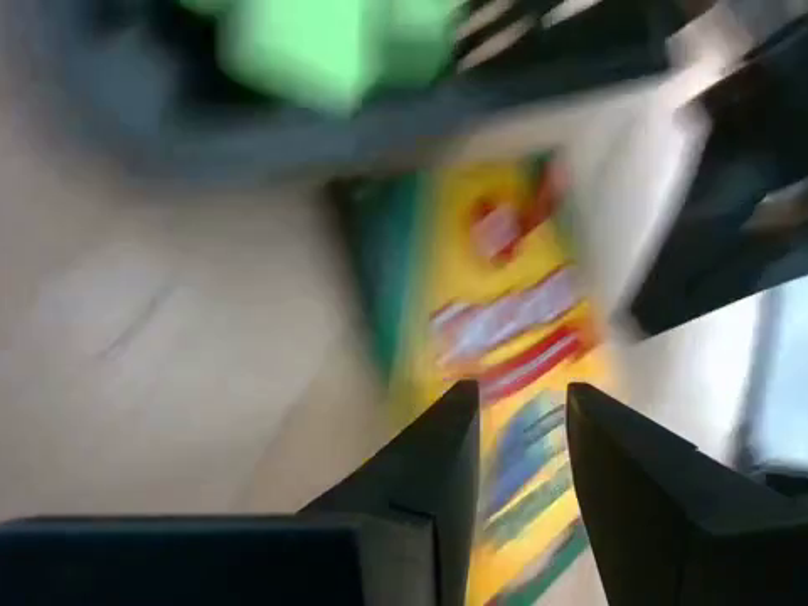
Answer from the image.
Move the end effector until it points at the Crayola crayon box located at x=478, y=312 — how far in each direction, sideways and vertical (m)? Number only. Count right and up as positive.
(-0.009, 0.012)
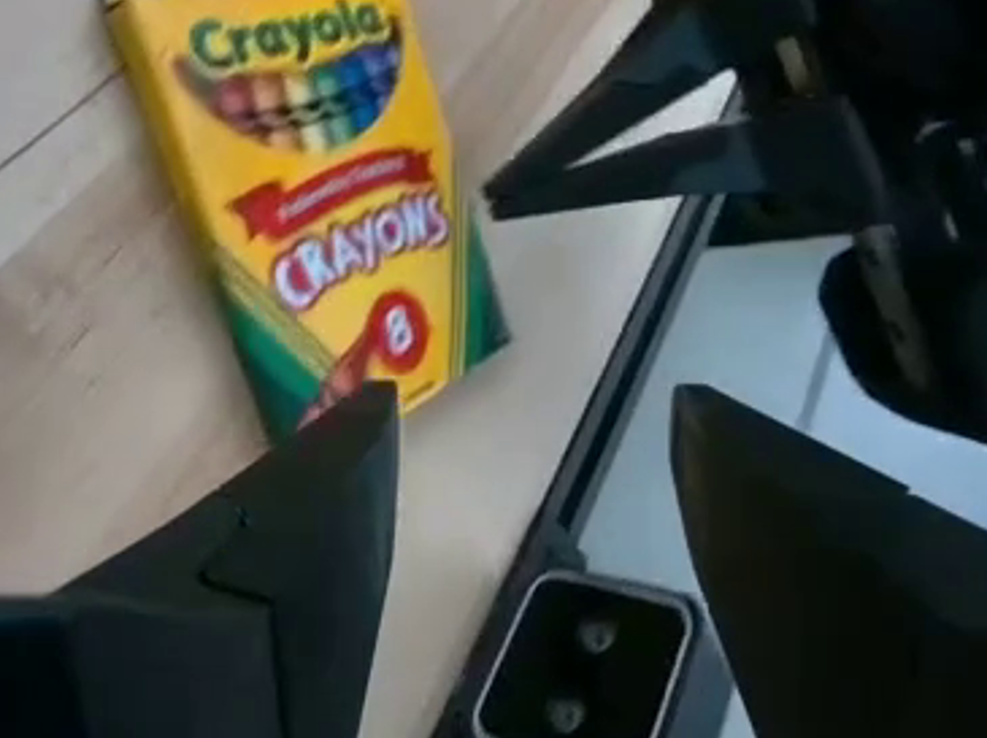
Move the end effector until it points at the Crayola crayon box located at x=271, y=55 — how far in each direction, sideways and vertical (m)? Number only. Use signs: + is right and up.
(-0.047, 0.035)
